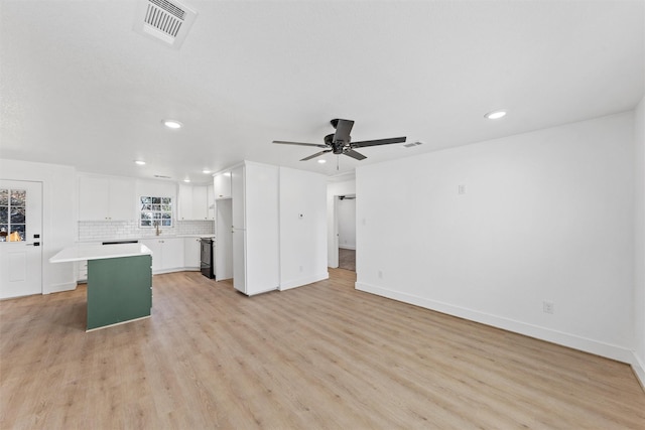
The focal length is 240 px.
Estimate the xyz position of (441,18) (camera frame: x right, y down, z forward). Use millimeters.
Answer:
(631, -1038, 1281)

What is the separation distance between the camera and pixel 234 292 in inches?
187

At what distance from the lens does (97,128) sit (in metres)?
2.76

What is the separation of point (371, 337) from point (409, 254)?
5.70ft

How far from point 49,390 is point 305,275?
3.82 meters

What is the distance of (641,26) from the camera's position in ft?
4.42

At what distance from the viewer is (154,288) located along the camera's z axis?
501 cm

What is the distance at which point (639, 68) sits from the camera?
1.76 m

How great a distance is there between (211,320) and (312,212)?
116 inches

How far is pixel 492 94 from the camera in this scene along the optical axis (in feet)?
6.83

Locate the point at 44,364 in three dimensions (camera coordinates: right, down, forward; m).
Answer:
(-2.75, 1.48, 2.40)

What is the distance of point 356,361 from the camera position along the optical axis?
2482mm

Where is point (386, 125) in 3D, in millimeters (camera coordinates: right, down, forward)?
(716, -1004, 2715)

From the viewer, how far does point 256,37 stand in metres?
1.40

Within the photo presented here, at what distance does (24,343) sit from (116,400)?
195cm

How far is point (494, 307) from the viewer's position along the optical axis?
129 inches

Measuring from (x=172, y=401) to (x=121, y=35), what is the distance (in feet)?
8.41

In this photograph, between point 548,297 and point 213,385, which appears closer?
point 213,385

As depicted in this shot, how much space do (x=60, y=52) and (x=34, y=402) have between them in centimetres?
260

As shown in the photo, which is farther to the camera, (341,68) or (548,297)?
(548,297)

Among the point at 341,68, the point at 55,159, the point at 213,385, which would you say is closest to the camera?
the point at 341,68

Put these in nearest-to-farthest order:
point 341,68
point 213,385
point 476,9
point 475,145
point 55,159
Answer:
point 476,9
point 341,68
point 213,385
point 475,145
point 55,159

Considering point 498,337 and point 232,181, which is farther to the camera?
point 232,181
